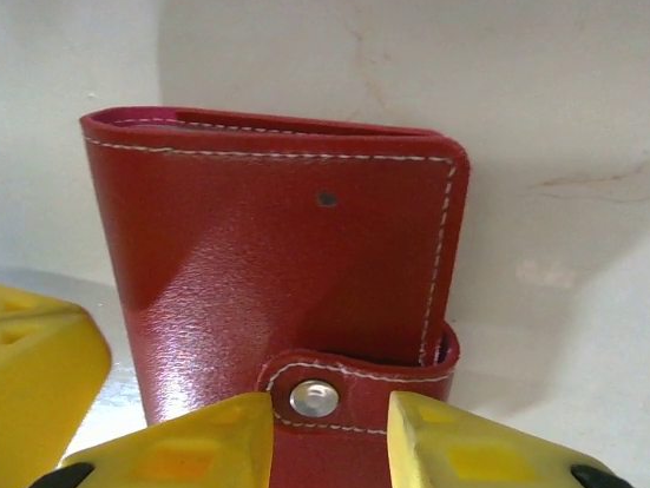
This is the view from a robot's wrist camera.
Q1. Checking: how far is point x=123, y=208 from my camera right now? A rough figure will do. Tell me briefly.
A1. Approximately 9 cm.

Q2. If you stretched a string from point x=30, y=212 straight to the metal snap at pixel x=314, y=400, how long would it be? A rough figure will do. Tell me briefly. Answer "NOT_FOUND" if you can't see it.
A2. Around 9 cm, point to point.

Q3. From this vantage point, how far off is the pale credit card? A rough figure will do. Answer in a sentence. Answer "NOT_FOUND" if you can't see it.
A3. NOT_FOUND

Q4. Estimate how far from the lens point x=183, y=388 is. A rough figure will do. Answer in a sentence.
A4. That's 10 cm.

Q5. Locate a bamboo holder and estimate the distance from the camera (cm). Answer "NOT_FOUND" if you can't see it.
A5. NOT_FOUND

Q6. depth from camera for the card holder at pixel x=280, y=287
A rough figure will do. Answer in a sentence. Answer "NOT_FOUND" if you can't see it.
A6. Its depth is about 9 cm.

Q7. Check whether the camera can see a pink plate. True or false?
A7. False

